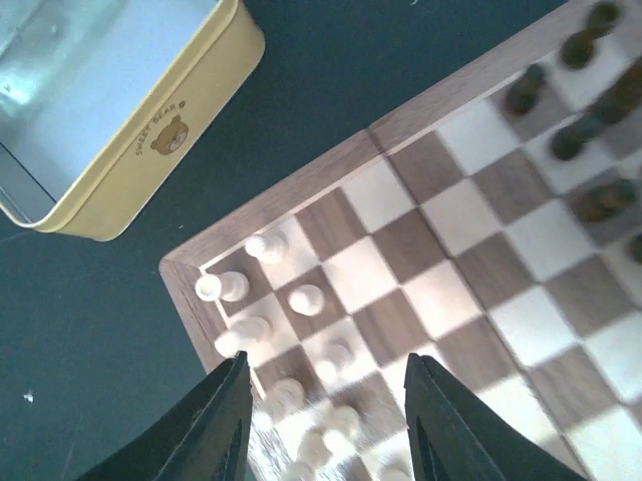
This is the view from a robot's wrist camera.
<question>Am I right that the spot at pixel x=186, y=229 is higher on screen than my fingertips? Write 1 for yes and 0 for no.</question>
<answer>1</answer>
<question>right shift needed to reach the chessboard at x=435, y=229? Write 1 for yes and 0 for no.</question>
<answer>1</answer>
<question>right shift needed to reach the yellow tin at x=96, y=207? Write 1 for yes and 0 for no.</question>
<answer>0</answer>
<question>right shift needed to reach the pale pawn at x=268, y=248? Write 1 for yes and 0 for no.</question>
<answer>0</answer>
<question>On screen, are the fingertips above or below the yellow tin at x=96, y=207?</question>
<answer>below</answer>
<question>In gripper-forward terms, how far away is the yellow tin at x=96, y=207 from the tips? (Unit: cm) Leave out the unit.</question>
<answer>14.3</answer>
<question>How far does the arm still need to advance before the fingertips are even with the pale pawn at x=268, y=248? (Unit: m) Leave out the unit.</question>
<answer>0.099</answer>
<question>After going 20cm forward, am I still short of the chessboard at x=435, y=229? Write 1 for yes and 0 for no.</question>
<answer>0</answer>
